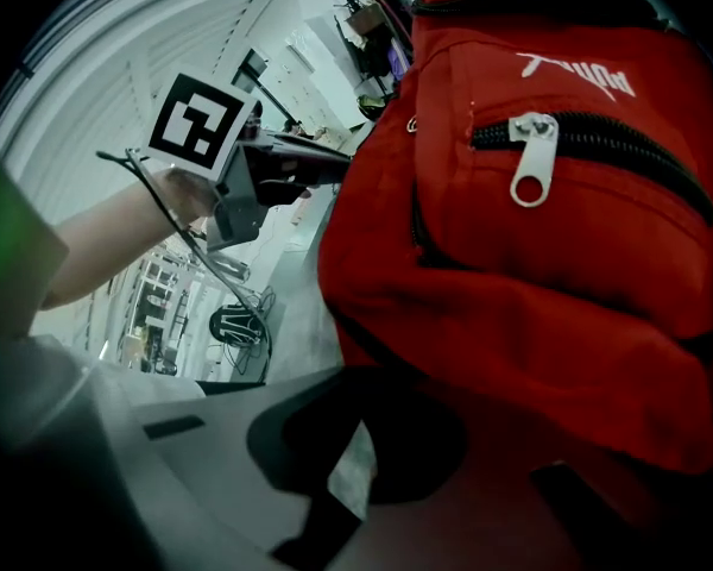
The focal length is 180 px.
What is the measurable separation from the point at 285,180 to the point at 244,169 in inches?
1.64

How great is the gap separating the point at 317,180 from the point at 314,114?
328.0 centimetres

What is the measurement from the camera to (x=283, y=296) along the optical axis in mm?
1432

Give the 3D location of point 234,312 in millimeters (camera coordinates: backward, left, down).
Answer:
(-1283, 972, 219)

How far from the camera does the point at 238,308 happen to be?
1.322 meters

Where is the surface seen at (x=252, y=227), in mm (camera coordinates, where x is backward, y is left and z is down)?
(-172, 111, -61)

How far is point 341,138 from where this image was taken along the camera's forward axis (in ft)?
7.915

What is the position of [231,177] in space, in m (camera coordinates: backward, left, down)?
(-0.117, 0.104, -0.087)

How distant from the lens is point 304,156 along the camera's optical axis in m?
0.143

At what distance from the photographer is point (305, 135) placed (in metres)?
2.508

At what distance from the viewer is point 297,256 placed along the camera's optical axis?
1.555 m

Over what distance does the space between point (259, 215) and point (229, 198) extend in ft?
0.134

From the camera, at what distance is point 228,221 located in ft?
0.500

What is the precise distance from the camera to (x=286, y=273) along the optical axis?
1.541m

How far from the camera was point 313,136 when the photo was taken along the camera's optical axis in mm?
2477
